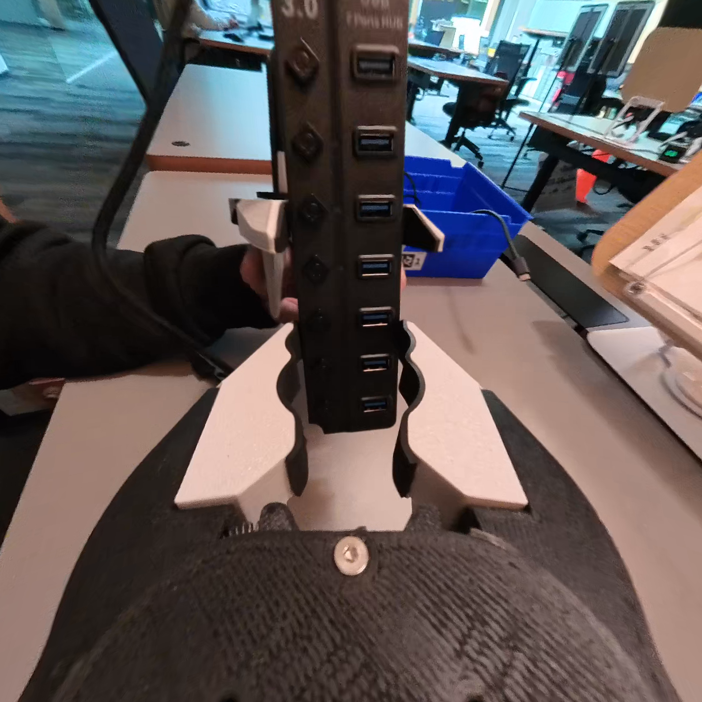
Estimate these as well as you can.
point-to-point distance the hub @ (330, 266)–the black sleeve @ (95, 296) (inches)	8.9
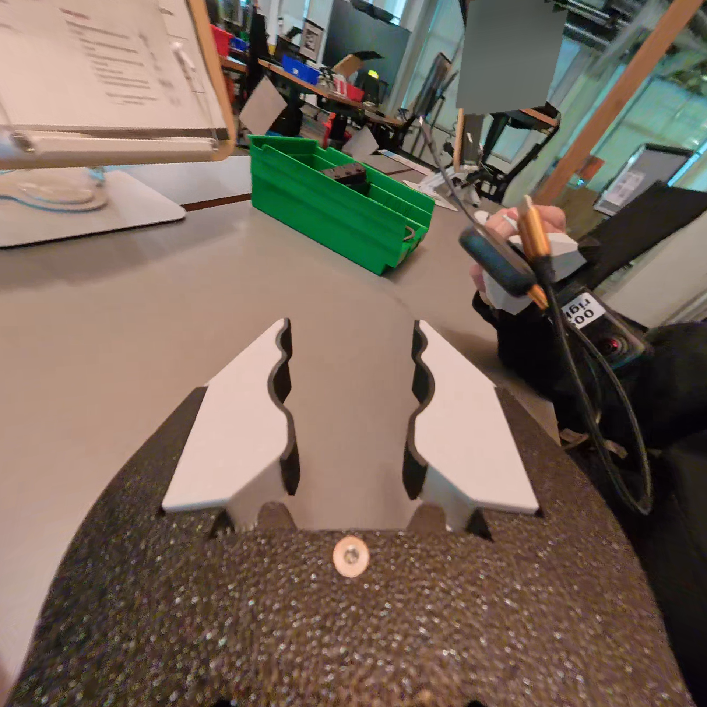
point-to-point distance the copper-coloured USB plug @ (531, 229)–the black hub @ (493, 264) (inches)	0.8
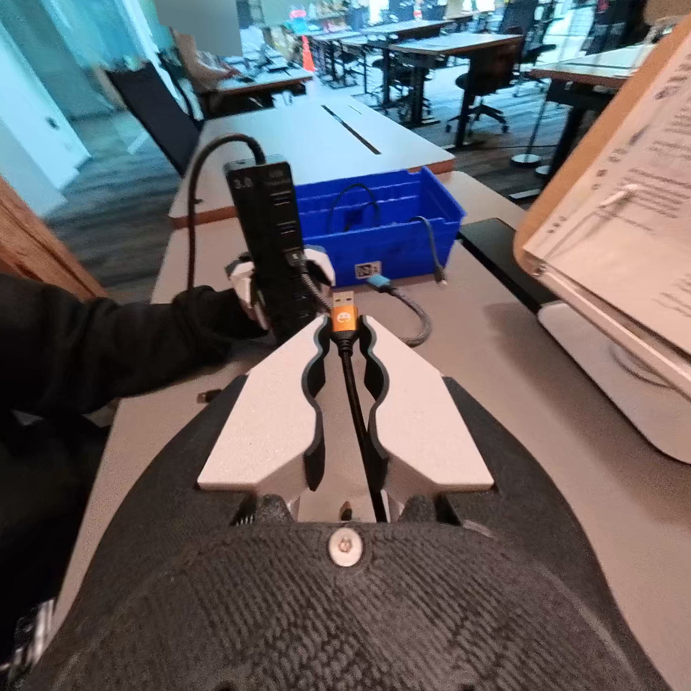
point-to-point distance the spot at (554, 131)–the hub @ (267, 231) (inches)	164.8
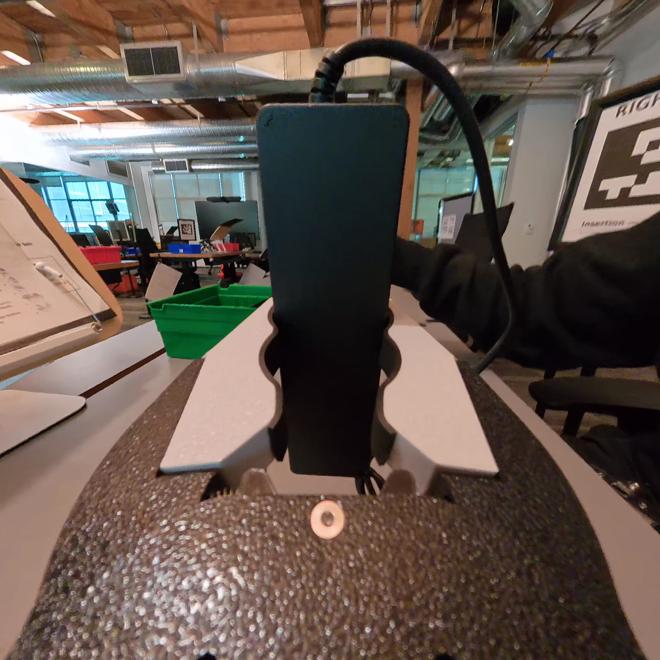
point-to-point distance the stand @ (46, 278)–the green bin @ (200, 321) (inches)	7.2
